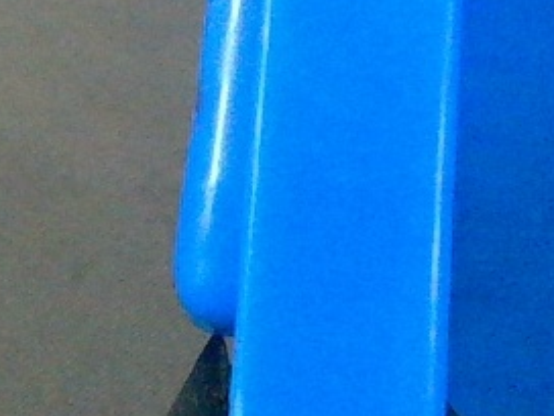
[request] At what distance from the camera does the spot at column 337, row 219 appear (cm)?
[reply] 7 cm
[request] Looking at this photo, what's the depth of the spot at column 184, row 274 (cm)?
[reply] 7 cm
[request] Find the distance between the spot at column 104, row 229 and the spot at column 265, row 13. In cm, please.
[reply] 35 cm
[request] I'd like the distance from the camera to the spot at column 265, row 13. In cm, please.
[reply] 7 cm
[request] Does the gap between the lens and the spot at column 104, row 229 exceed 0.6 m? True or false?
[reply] false
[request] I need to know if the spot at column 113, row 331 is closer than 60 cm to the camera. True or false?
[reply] true
